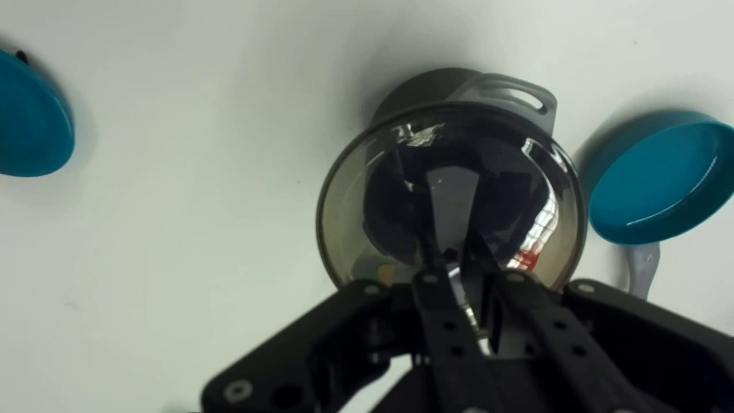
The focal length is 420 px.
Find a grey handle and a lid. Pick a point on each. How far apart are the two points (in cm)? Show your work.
Grey handle: at (643, 254), depth ≈ 36.4 cm
Lid: at (460, 151), depth ≈ 16.0 cm
Offset in the image plane ≈ 21.1 cm
Depth offset = 36.4 - 16.0 = 20.4 cm
Distance = √(offset in the image plane² + depth offset²) = √(21.1² + 20.4²) = 29.3 cm
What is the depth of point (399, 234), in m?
0.18
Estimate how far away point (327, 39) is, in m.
0.27
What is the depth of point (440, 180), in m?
0.16
